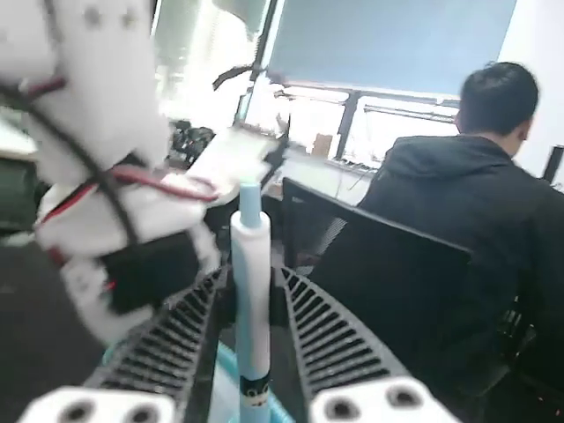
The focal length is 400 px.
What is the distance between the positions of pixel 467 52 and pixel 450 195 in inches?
67.39

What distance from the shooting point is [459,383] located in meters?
0.719

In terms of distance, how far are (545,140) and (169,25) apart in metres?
2.453

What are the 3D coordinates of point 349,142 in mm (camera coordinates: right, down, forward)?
(471, -413, 2595)

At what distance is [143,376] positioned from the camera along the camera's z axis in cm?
8.2

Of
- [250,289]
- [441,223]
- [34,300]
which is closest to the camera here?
[250,289]

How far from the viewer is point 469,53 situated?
2.107 m

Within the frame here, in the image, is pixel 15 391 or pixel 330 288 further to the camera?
pixel 330 288

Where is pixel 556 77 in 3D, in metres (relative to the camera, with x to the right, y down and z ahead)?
(1.233, -0.564, 1.762)

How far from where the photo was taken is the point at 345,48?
8.467 feet

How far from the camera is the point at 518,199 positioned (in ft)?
2.257

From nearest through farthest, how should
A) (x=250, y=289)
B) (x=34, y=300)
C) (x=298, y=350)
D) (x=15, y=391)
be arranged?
(x=298, y=350), (x=250, y=289), (x=15, y=391), (x=34, y=300)

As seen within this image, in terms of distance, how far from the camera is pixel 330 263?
760 millimetres

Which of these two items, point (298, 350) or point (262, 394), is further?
point (262, 394)

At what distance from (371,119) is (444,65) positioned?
0.501m

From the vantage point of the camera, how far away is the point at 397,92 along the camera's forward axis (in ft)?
7.728

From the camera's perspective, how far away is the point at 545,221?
661 mm

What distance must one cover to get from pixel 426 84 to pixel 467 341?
1886mm

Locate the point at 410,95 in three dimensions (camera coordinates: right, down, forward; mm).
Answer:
(773, -640, 2329)

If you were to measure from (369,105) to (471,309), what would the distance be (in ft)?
6.532

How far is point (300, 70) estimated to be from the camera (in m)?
2.819

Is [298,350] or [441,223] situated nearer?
[298,350]

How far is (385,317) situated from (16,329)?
551mm
